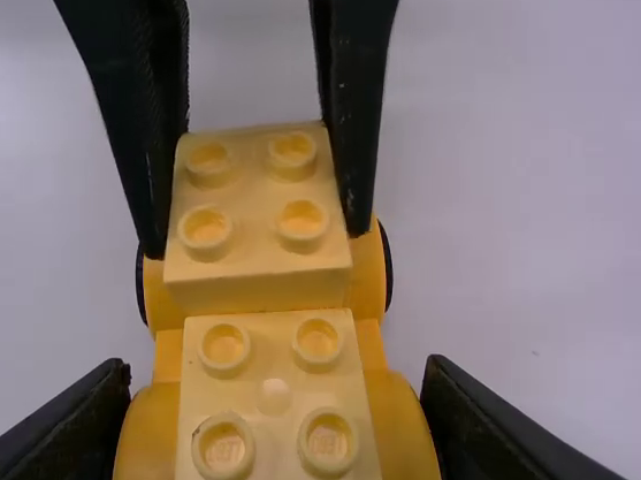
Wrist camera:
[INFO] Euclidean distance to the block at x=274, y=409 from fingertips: 2 cm
